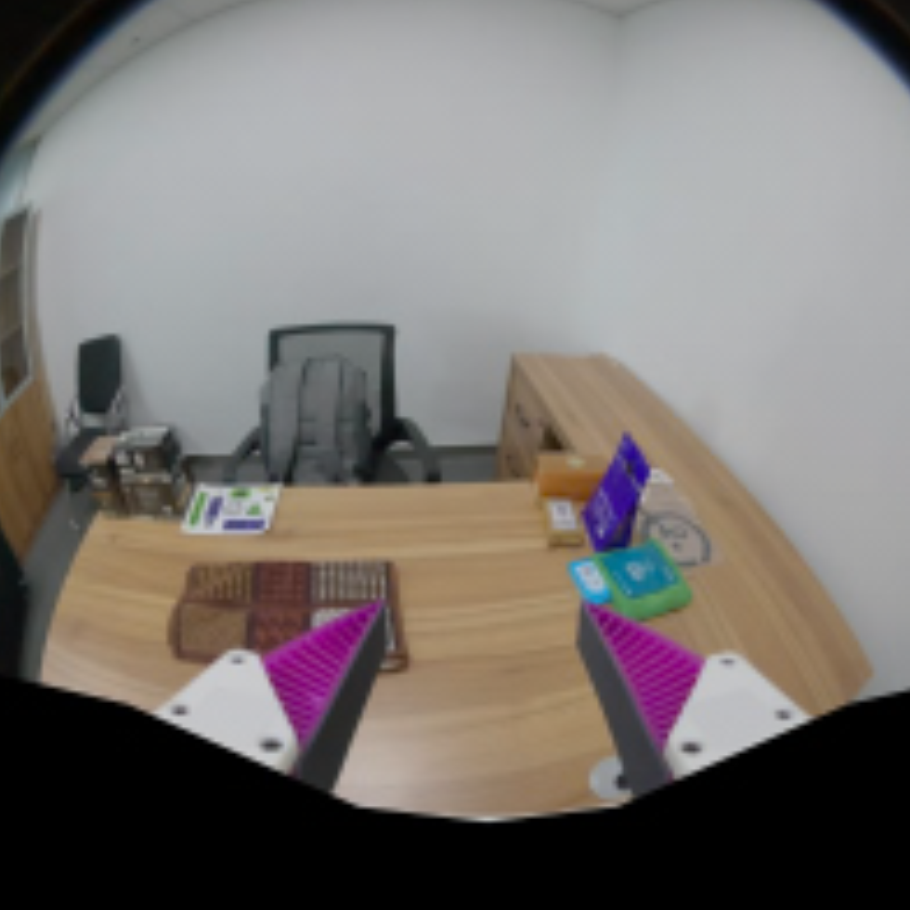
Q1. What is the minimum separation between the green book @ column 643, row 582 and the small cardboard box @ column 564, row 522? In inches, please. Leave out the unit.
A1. 2.2

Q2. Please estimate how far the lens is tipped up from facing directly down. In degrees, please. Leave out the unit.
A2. 55

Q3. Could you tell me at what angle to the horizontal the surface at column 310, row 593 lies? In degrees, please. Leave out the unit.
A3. 2

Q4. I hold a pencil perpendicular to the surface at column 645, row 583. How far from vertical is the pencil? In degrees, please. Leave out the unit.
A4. 6

